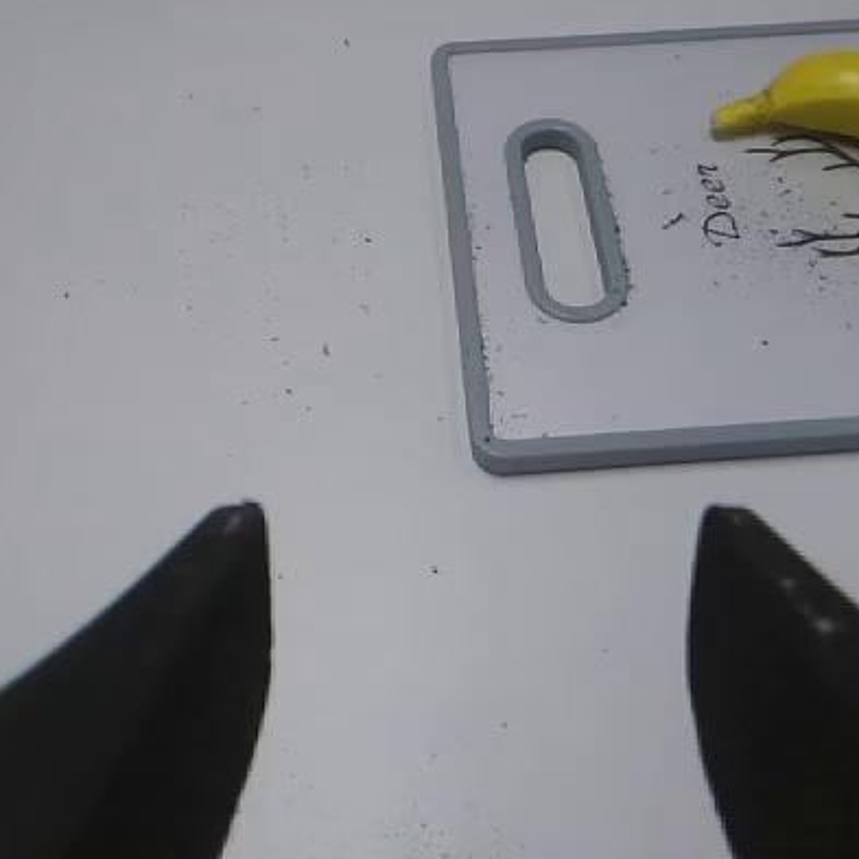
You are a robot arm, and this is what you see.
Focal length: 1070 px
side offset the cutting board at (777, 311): Right by 11.7 cm.
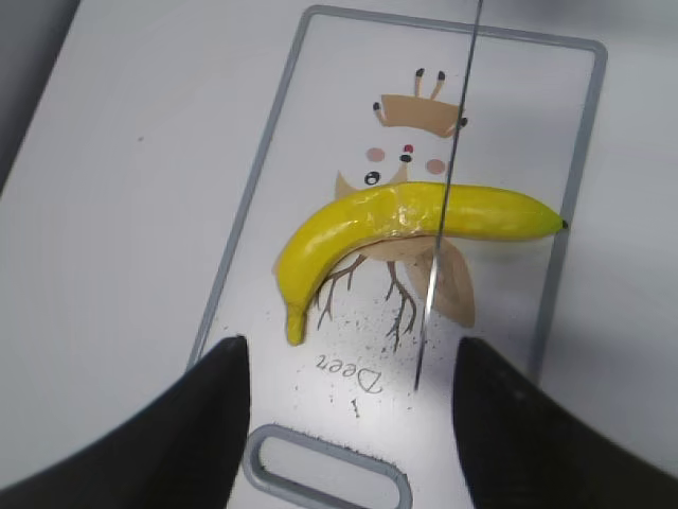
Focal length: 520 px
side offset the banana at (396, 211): Right by 2.9 cm.
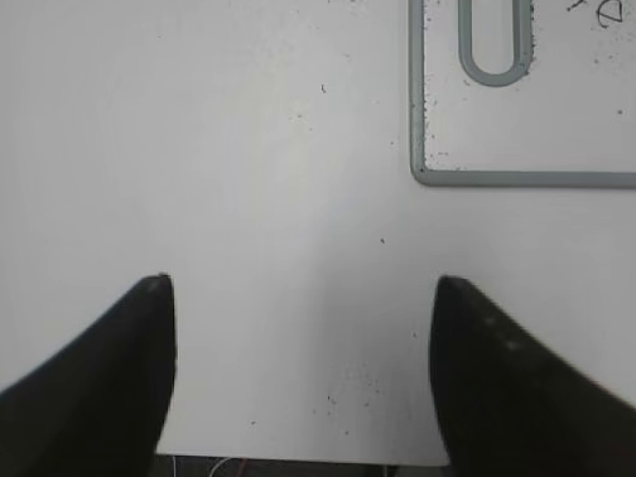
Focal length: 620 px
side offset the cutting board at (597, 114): Right by 16.7 cm.
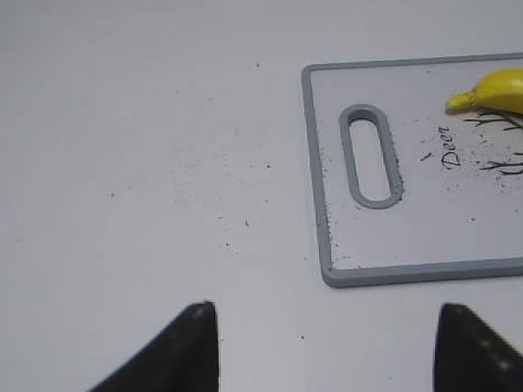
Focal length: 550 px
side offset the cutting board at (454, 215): Right by 9.7 cm.
